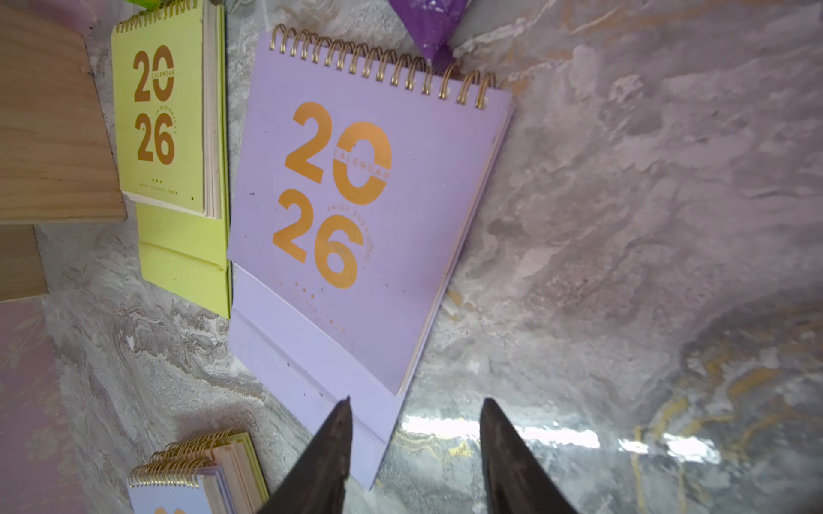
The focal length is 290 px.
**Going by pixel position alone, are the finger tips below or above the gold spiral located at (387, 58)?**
below

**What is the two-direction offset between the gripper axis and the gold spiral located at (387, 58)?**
left by 0.012 m, up by 0.103 m

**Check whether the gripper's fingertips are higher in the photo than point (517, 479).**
yes

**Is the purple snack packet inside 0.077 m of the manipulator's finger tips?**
no

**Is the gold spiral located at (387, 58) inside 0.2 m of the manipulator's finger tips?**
yes

